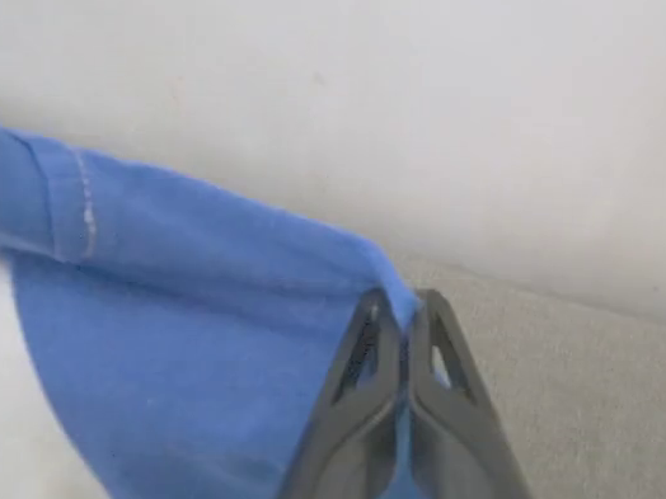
Prompt: Checking: how far is the point at (655, 340) from my camera right now?
Response: Around 338 millimeters.

Prompt: Checking: how far is the point at (596, 357) from my camera right now?
Response: Around 330 millimeters.

Prompt: Checking: how far is the point at (530, 365) from my camera right now?
Response: Around 326 millimeters.

Prompt: Checking: how far is the point at (496, 358) from my camera right now?
Response: Around 329 millimeters.

Prompt: Checking: how far is the point at (613, 257) from my camera right now?
Response: Around 480 millimeters.

